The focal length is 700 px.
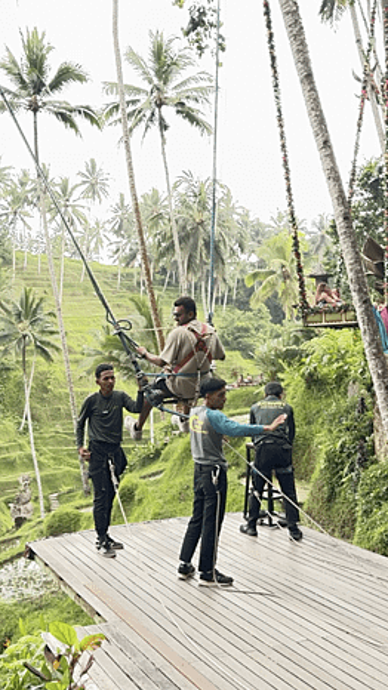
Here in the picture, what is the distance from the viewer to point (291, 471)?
687cm

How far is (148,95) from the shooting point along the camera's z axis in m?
25.1

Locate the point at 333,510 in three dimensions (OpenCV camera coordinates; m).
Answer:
(1.94, 2.28, 9.85)

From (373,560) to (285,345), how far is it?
12.3m

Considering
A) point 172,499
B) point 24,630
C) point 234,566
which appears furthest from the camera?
point 172,499

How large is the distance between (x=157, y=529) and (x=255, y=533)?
4.00ft

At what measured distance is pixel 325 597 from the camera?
5436 millimetres

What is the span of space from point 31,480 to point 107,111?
18.4 meters

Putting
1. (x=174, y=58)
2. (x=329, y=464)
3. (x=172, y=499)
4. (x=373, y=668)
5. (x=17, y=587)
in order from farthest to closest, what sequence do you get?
1. (x=174, y=58)
2. (x=17, y=587)
3. (x=172, y=499)
4. (x=329, y=464)
5. (x=373, y=668)

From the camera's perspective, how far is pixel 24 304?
30.4 m

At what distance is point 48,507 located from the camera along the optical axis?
3137 cm

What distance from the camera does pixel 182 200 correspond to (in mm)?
40888

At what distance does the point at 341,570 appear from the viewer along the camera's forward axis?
6.12 meters

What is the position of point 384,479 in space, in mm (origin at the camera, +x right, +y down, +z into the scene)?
(2271, 1597, 8494)

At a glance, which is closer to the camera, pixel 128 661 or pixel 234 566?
pixel 128 661

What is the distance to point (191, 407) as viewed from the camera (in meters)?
6.18

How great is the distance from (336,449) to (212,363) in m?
4.13

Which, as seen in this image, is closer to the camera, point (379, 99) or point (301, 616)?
point (301, 616)

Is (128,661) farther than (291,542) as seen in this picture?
No

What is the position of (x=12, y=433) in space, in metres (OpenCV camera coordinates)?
(-10.39, 5.04, 40.32)

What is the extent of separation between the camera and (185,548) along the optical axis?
5872mm

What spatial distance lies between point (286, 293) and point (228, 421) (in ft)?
94.1

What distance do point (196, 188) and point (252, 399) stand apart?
19.2 meters
